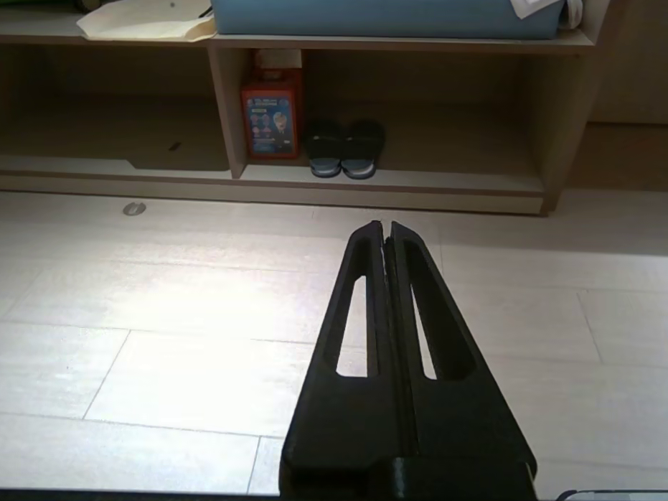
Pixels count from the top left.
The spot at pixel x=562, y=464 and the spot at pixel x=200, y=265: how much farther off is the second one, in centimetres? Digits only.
35.9
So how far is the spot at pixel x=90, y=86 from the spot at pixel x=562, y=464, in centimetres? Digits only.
174.9
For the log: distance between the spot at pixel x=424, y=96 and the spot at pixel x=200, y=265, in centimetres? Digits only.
91.4
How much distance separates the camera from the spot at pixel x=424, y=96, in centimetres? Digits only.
151.1
